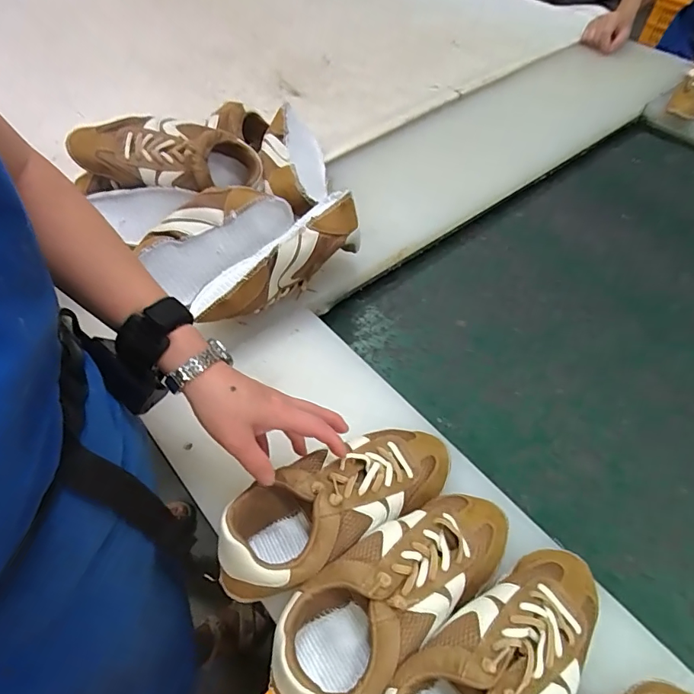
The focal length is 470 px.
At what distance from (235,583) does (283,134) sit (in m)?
0.620

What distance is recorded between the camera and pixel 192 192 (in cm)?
61.9

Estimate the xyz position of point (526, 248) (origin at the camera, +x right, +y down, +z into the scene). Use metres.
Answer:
(0.280, -0.152, 0.757)

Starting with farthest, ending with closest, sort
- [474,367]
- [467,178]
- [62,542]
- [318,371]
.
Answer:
1. [467,178]
2. [474,367]
3. [318,371]
4. [62,542]

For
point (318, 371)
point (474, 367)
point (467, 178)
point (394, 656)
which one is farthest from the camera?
point (467, 178)

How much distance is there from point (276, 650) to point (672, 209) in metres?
0.932

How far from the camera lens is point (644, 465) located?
0.549 meters

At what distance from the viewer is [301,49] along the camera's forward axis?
1.050 m

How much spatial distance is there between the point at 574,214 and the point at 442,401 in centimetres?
45.2

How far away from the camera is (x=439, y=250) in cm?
75.1

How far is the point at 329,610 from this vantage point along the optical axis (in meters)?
0.384

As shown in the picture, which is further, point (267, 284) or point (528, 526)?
point (267, 284)

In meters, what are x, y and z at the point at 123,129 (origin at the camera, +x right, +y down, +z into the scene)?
(-0.287, -0.277, 0.608)

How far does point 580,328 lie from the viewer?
673mm

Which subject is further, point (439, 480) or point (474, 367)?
point (474, 367)

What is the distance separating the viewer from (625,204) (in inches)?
33.01

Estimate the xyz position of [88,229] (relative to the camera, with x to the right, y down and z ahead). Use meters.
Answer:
(-0.188, -0.085, 0.340)

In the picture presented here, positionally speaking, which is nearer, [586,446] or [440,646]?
[440,646]

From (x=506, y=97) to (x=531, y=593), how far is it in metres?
0.906

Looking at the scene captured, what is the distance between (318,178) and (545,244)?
0.371 m

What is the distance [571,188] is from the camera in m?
0.852

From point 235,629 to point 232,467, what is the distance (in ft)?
2.335

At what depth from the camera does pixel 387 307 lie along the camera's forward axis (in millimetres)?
679
